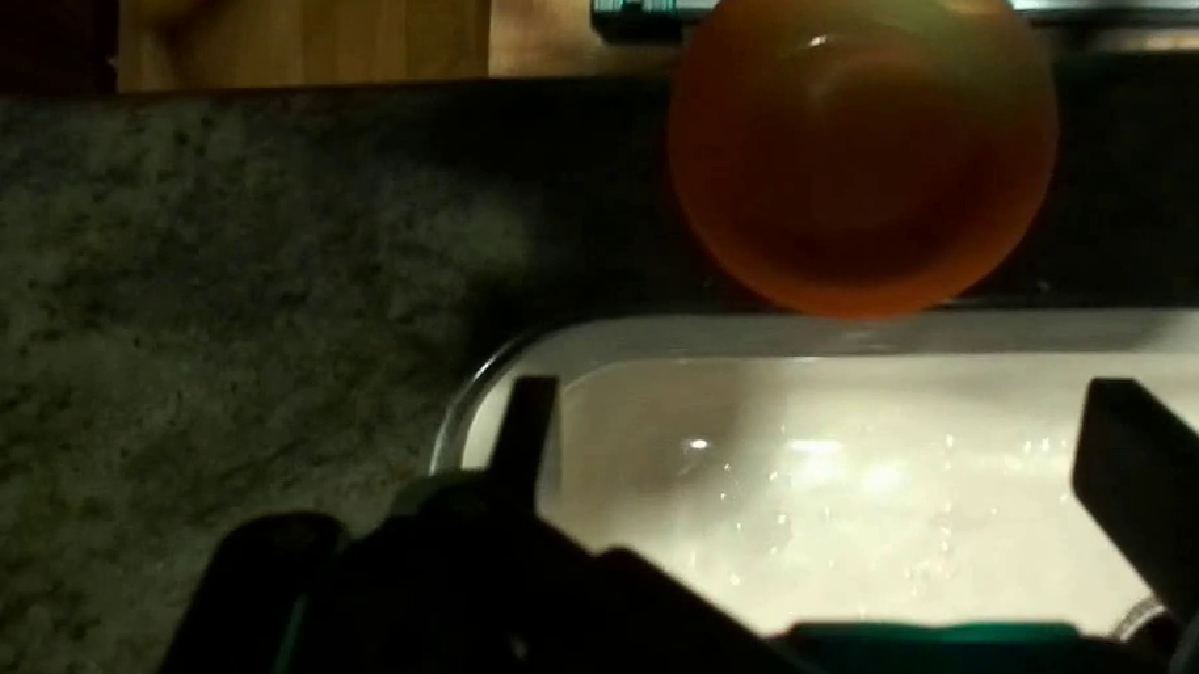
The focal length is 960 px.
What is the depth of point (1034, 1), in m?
0.401
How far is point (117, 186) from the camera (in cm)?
39.6
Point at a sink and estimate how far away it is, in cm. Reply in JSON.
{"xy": [1165, 329], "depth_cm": 34.0}
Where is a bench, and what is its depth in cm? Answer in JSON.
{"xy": [181, 359], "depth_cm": 39.0}
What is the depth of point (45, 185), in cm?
40.1
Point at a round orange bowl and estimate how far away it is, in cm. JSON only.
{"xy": [862, 130], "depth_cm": 34.2}
